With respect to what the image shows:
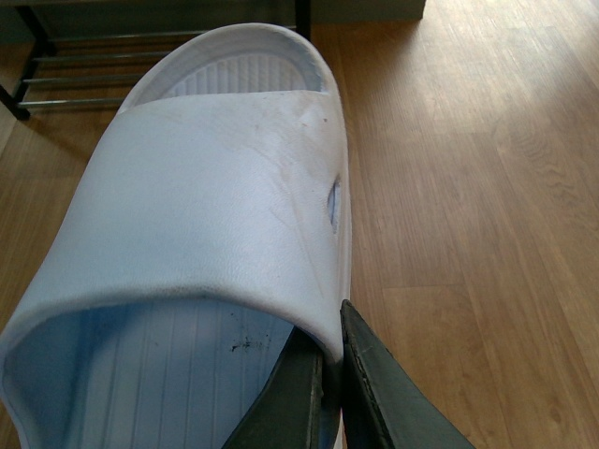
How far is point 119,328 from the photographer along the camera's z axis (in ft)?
0.395

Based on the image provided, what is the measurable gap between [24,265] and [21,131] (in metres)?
0.308

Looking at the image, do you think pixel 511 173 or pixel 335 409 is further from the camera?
pixel 511 173

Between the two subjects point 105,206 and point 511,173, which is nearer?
point 105,206

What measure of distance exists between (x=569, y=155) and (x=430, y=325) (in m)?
0.424

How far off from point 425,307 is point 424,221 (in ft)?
0.467

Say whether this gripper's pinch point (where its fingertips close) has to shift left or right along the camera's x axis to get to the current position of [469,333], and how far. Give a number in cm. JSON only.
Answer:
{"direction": "right", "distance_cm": 22.4}

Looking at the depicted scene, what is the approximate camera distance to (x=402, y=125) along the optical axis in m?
0.695

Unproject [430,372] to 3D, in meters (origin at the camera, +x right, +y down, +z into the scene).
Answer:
(0.169, 0.187, 0.482)

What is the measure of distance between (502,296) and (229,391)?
1.705 ft

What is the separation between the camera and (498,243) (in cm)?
57.4

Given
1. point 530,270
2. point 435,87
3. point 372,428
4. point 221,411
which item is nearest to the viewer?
point 372,428

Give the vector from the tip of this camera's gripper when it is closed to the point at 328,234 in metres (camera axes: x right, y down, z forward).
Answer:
(-0.001, -0.021, -0.010)

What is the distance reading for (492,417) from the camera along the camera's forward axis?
454mm

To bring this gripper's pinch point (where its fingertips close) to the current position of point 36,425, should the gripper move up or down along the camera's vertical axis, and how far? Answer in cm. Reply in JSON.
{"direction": "down", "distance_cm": 2.9}

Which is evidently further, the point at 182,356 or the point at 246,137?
the point at 182,356

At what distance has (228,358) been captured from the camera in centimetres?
12.4

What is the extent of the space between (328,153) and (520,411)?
0.507 meters

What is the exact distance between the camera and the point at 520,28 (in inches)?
35.06

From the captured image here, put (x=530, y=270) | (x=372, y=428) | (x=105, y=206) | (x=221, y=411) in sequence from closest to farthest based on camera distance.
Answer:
(x=372, y=428) < (x=105, y=206) < (x=221, y=411) < (x=530, y=270)

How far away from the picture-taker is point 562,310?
1.699ft

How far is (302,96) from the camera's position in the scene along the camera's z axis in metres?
0.106

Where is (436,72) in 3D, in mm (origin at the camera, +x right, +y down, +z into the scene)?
(289, -331, 783)

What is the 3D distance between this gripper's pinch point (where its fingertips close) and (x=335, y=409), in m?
0.025

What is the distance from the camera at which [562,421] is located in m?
0.450

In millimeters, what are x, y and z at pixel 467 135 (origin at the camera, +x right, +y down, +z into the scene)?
(309, -173, 684)

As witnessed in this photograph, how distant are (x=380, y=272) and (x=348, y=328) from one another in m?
0.486
